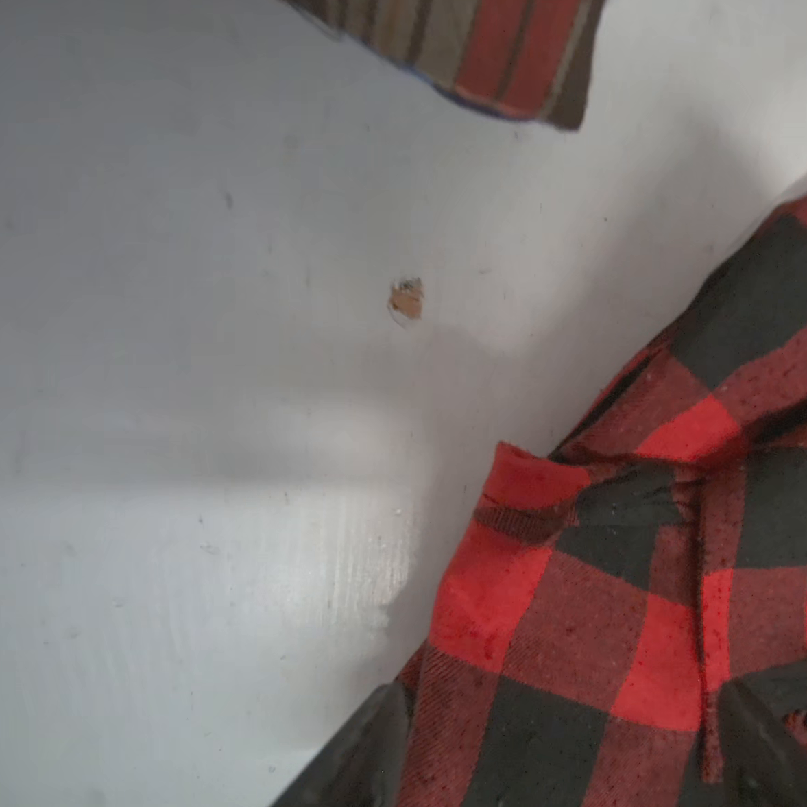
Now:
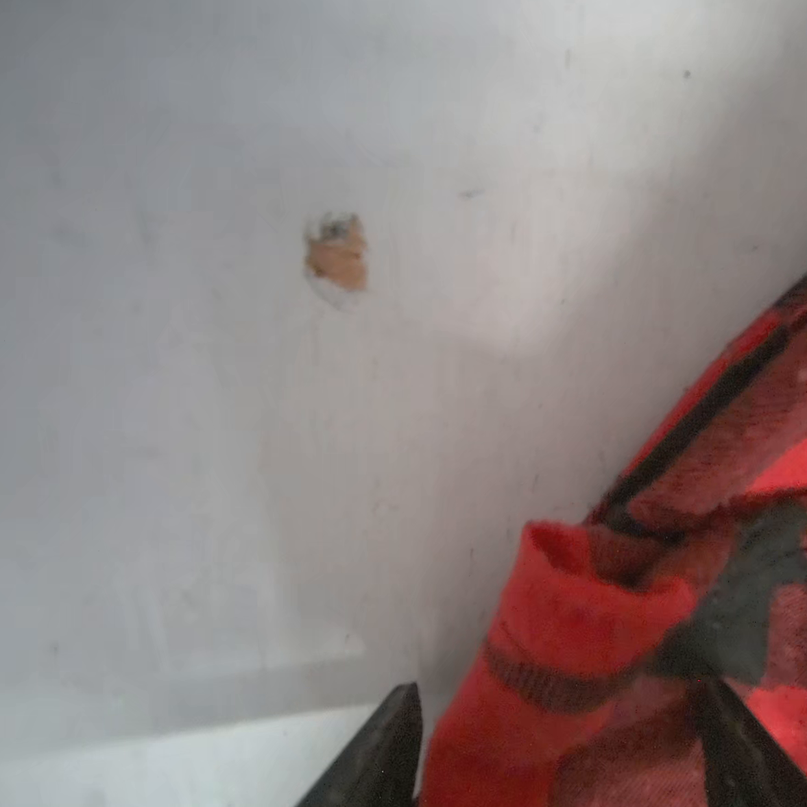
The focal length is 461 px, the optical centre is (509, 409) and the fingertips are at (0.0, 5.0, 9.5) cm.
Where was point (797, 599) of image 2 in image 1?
[673, 537]
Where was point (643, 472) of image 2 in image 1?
[573, 433]
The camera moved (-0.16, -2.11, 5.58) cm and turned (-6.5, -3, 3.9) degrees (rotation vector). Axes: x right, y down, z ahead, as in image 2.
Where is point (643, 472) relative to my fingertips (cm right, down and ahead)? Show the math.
In image 1: (573, 433)
Lens distortion: small
With the camera's turn undone = (573, 433) rotated by (6.5, 3, -3.9) degrees = (598, 375)
Disparity in y = 375 − 472 = -97 px
Pixels from centre = 375 − 409 = -34 px
Depth = (focal length × move down − pixels from centre × move ahead) / disparity = (461 × (-2.11) − (-34) × 5.58) / (-97) = (-972.71 − (-189.72)) / (-97) = -782.99 / (-97) = 8.1 cm
Right of the camera = (x − centre x) × depth / focal length = (643 − 509) × 8.1 / 461 = 2.4 cm
Down from the camera = (y − centre y) × depth / focal length = (472 − 409) × 8.1 / 461 = 1.1 cm
Offset = (right, down, depth) − fingertips = (2.4, 1.1, 8.1) − (0.0, 5.0, 9.5) = (2.4, -3.9, -1.4) cm
Between the fingers? no
